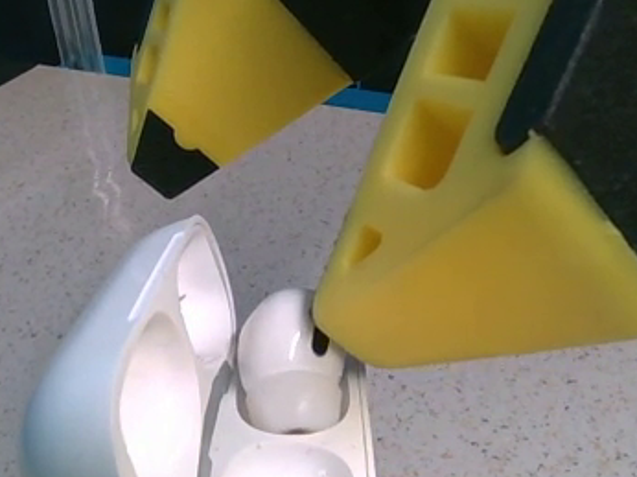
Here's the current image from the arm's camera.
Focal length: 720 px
Between the lid and the white earbud, the one lying at greater depth is the white earbud.
The real-world length of the white earbud comes to approximately 0.8 inches.
The range from the camera to the white charging case is 2.6 inches.
